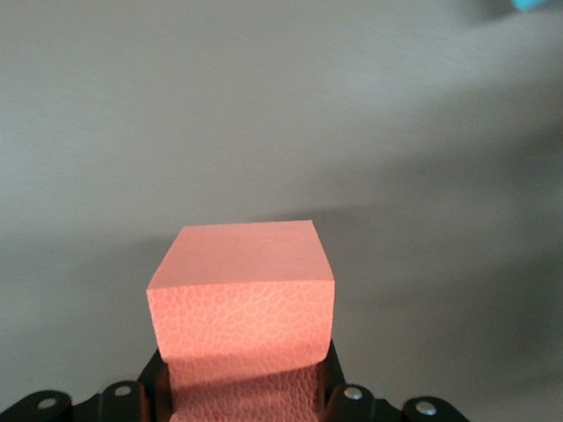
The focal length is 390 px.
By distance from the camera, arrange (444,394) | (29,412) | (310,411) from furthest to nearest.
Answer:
(444,394), (310,411), (29,412)

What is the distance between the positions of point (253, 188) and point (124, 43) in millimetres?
115

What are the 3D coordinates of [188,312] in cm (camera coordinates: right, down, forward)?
(-2.9, 3.2, 12.0)

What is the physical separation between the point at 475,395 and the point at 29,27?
0.378m

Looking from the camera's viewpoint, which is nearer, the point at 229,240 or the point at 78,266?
the point at 229,240

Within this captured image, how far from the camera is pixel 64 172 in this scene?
0.784ft

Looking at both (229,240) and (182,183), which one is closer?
(229,240)

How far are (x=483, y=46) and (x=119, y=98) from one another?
228mm

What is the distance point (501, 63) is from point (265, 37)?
0.494ft

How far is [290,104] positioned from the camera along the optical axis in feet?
0.804

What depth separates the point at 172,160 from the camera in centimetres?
24.3

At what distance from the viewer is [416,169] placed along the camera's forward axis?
0.257m

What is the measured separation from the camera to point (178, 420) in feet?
0.430

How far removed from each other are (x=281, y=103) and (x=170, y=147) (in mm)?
73

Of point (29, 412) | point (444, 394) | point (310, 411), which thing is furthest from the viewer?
point (444, 394)

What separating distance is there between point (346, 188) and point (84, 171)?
0.164 meters

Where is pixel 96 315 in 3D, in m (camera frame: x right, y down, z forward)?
(-0.121, 0.069, 0.252)

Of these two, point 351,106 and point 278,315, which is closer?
point 278,315

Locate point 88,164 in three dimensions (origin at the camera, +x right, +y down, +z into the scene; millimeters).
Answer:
(-119, -28, 239)

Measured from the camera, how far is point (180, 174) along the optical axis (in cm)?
24.5

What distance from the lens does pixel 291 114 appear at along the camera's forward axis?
9.68 inches

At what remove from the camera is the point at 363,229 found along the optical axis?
0.259 m

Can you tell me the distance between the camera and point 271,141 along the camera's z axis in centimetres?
24.7
